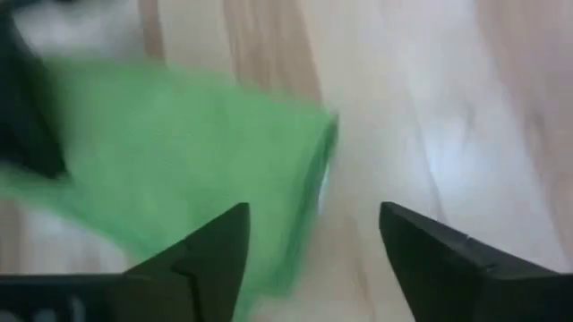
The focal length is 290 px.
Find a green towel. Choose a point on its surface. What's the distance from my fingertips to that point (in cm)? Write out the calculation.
Where the fingertips would meet: pixel (315, 211), depth ≈ 10.9 cm
Green towel: pixel (185, 146), depth ≈ 17.4 cm
Forward = object depth - fingertip depth = 17.4 - 10.9 = 6.5 cm
Right of the fingertips ≈ -7.1 cm
Down from the fingertips ≈ -2.8 cm
Straight-line distance = √(forward² + right² + down²) = √(6.5² + (-7.1)² + (-2.8)²) = 10.0 cm
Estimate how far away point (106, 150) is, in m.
0.18
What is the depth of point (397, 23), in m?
0.16
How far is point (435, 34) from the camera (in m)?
0.15
